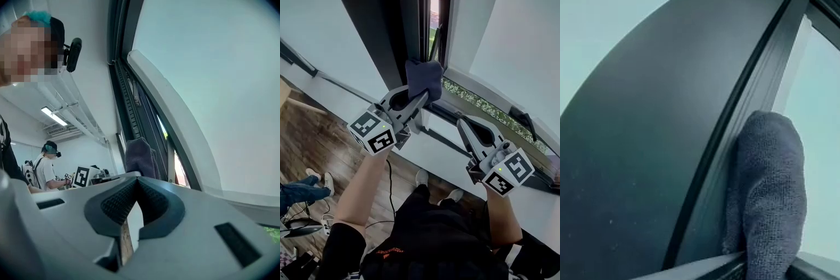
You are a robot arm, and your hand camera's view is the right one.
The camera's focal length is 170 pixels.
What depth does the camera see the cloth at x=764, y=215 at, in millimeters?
about 83 mm
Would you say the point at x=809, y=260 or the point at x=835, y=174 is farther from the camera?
the point at x=835, y=174
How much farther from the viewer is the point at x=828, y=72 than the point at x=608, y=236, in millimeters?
about 263 mm
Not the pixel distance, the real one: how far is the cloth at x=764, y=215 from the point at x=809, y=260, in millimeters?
about 37 mm
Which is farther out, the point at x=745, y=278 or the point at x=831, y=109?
the point at x=831, y=109
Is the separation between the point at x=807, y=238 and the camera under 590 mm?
yes
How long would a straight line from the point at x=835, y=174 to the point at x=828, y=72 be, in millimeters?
about 270 mm
